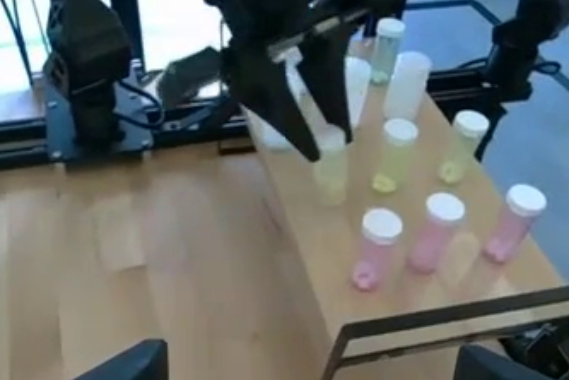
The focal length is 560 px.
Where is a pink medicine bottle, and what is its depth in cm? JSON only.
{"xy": [446, 207], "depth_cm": 38.8}
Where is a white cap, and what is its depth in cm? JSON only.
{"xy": [381, 225], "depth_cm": 37.2}
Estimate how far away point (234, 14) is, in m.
0.365
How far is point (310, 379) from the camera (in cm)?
52.7
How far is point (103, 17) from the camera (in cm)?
59.6
